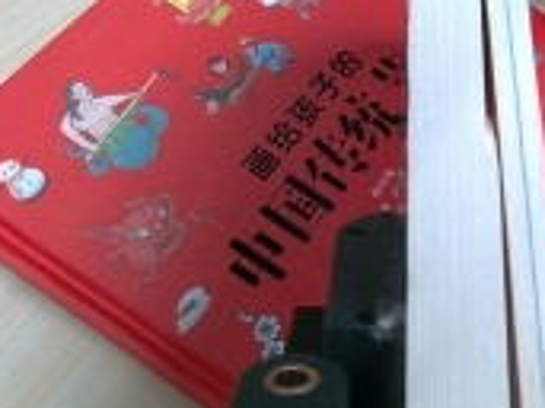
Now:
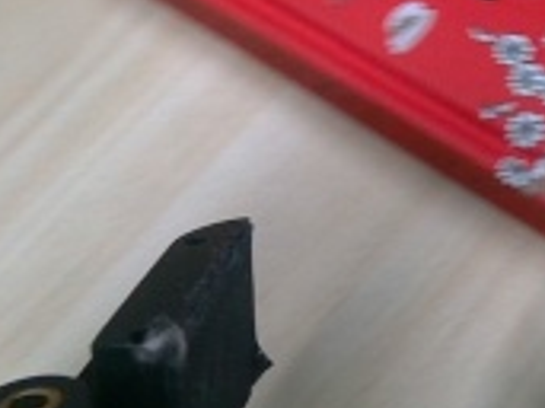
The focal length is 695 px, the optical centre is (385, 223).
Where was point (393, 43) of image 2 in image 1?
[182, 323]
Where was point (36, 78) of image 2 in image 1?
out of view
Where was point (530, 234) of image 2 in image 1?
out of view
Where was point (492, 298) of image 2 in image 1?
out of view
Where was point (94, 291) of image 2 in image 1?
out of view
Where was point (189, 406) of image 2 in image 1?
on the gripper
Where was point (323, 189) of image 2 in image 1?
out of view
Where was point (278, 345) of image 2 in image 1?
out of view
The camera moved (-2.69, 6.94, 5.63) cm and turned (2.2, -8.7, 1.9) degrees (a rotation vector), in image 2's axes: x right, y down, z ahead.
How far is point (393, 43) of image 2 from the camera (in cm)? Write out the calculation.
In image 1: (182, 323)
Lens distortion: small
Without the rotation = (182, 323) rotated by (-2.2, 8.7, -1.9) degrees = (295, 352)
Disparity in y = 352 - 43 = 309 px
Pixels from centre = 352 - 223 = 129 px
Depth = (focal length * move down - pixels from centre * move ahead) / disparity = (695 * 6.94 - 129 * 5.63) / 309 = (4823.3 - 726.27) / 309 = 4097.03 / 309 = 13.3 cm
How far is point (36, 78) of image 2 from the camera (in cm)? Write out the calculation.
In image 1: out of view, so can't triangulate
Depth ≈ 13.8 cm
